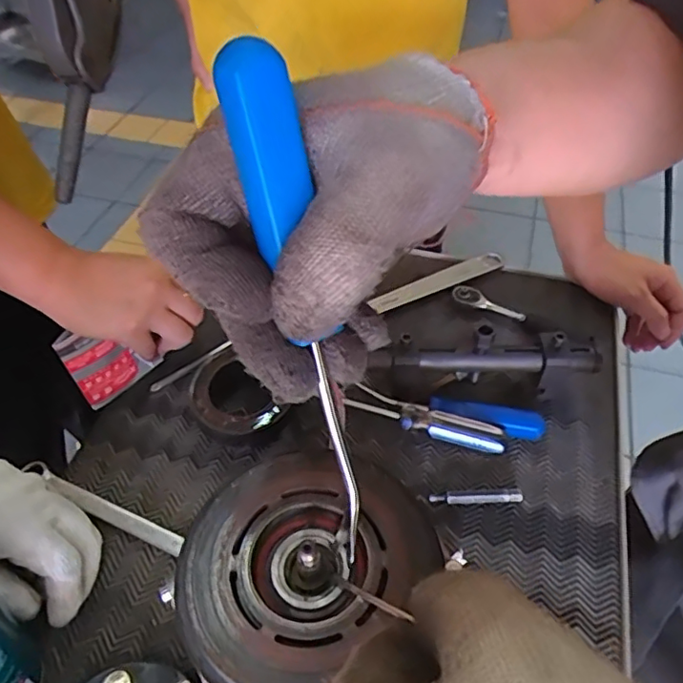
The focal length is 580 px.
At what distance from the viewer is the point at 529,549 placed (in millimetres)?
442

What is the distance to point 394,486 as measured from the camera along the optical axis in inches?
10.52

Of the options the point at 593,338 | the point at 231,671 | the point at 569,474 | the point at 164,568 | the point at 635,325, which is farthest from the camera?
the point at 635,325

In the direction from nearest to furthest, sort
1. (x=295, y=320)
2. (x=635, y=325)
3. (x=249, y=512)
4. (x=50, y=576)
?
(x=295, y=320) < (x=249, y=512) < (x=50, y=576) < (x=635, y=325)

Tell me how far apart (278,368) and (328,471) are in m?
0.086

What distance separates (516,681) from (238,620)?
0.133 metres

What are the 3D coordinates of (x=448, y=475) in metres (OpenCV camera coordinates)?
(0.091, 0.114, 0.487)

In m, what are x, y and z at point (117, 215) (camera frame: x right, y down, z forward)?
(-0.817, -0.461, 2.101)

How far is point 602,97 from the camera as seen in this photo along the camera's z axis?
0.975 feet

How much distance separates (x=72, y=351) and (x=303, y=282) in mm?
373

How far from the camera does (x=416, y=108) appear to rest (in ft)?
0.652

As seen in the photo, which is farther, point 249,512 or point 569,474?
point 569,474

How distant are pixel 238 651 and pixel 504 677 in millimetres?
125

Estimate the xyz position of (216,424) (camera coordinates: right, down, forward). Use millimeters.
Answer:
(-107, 71, 492)

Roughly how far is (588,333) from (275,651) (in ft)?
1.478

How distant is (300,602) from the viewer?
0.796 ft

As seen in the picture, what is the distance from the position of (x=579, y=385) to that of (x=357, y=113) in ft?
1.331

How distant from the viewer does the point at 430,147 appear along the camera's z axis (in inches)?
7.59

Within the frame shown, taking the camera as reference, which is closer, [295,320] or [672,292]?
[295,320]

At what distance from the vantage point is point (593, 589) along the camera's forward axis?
41.8 centimetres

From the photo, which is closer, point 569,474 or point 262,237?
point 262,237

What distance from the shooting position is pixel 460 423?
49.6 centimetres

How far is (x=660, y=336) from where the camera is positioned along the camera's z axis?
590 millimetres
